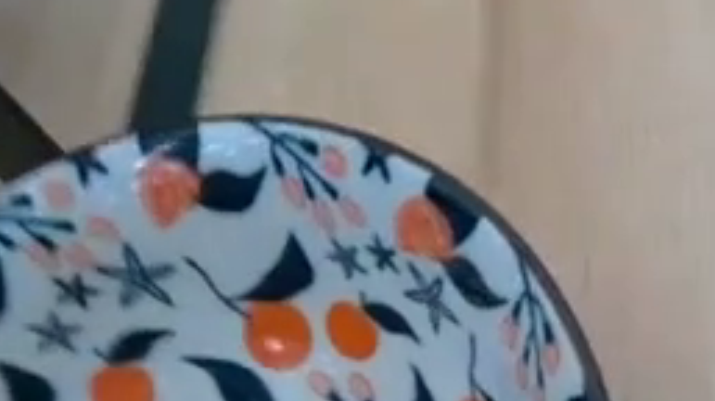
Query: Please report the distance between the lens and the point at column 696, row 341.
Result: 166 mm.
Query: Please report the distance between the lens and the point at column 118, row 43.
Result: 243 mm.
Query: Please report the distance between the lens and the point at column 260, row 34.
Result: 235 mm.
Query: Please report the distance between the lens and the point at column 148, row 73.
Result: 236 mm.
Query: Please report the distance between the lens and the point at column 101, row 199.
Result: 147 mm.
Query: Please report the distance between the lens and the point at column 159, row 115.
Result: 227 mm.
